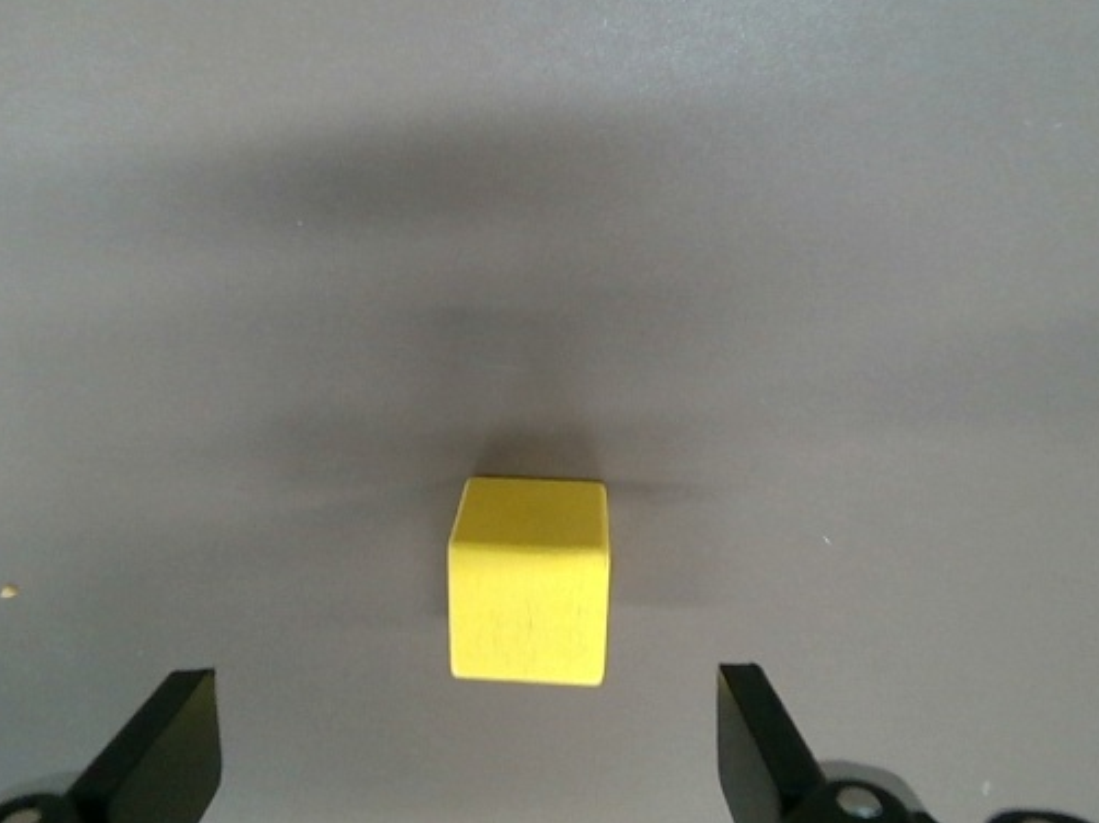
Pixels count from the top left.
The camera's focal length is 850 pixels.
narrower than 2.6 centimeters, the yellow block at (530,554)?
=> No
